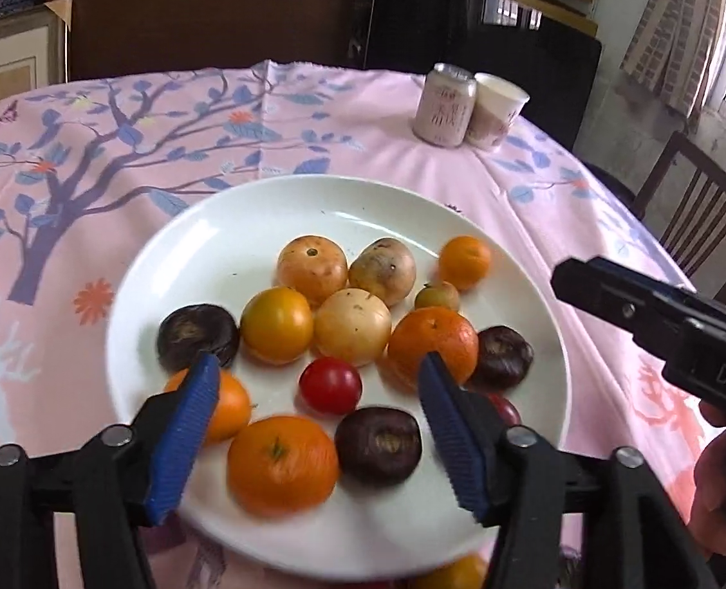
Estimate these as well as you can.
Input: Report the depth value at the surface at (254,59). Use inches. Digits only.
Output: 37.6
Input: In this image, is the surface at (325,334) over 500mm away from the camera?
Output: no
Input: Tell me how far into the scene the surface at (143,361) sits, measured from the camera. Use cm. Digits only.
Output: 16.9
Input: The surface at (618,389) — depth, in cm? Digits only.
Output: 23.8
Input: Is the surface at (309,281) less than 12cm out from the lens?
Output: no
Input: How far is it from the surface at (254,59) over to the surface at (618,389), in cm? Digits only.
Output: 113.9
